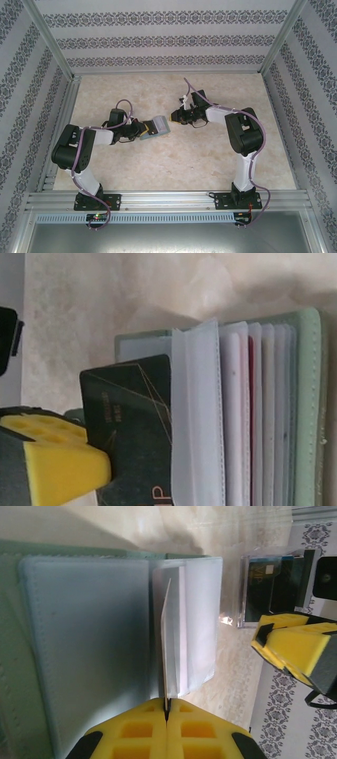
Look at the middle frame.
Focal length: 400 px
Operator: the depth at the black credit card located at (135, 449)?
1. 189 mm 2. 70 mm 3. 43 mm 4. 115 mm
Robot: 1
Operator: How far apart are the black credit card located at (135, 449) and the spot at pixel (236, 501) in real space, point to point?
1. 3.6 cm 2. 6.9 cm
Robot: 2
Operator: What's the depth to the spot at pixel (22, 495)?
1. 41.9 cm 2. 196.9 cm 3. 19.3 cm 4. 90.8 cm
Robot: 3
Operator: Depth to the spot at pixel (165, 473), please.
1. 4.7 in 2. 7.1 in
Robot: 2
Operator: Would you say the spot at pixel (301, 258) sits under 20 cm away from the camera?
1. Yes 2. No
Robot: 1
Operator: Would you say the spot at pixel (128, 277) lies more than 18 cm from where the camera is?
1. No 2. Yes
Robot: 2
